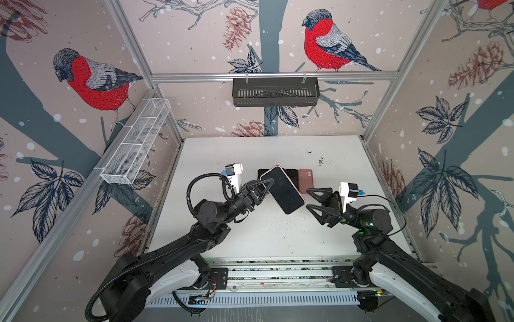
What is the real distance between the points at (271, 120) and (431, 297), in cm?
99.6
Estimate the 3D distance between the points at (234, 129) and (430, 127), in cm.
97.5
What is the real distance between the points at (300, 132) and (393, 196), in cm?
62.3
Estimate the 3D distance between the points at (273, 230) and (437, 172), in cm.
69.1
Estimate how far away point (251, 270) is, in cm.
77.5
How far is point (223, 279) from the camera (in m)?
0.738
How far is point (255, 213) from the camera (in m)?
0.921
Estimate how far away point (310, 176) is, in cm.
105.3
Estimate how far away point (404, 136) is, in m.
0.935
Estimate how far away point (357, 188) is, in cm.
53.5
